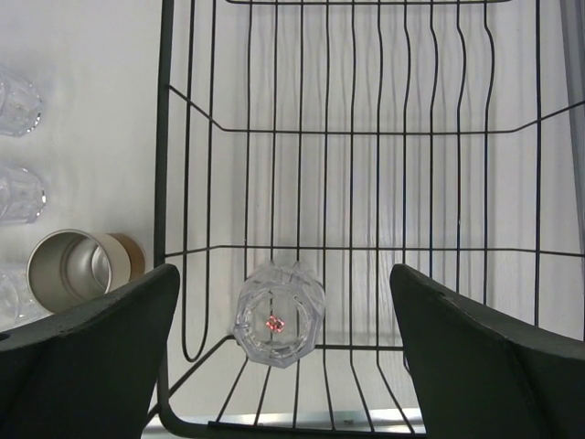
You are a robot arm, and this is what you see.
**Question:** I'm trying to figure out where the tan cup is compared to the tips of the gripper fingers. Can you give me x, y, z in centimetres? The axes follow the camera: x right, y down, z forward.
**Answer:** (-21.1, 2.3, 20.4)

